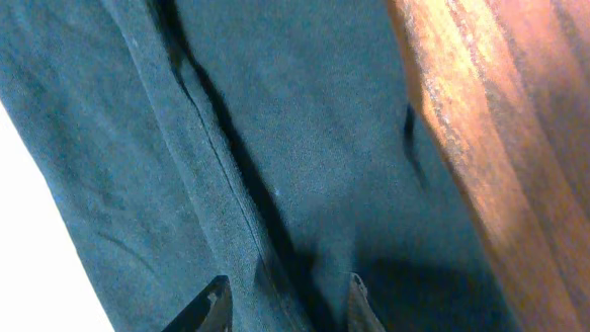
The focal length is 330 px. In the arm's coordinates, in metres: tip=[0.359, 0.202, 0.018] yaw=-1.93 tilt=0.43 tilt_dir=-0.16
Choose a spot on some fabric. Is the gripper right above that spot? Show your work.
Fabric: at (207, 112)
Where the gripper would land: (291, 281)
Gap right in the picture ≈ -0.030 m
Gap up in the picture ≈ 0.058 m
Picture right, in the arm's axes = (cos(yaw), sin(yaw)) = (cos(-1.93), sin(-1.93)) = (-0.352, -0.936)
Picture up, in the arm's axes = (-sin(yaw), cos(yaw)) = (0.936, -0.352)
Move = gap right · picture right + gap up · picture up = -0.030 · (-0.352, -0.936) + 0.058 · (0.936, -0.352) = (0.065, 0.008) m
New position = tip + move = (0.359, 0.202) + (0.065, 0.008) = (0.424, 0.210) m
Distance to move = √(0.065² + 0.008²) = 0.065 m
Lined up (within 0.02 m)? 0.065 ≥ 0.02, so no
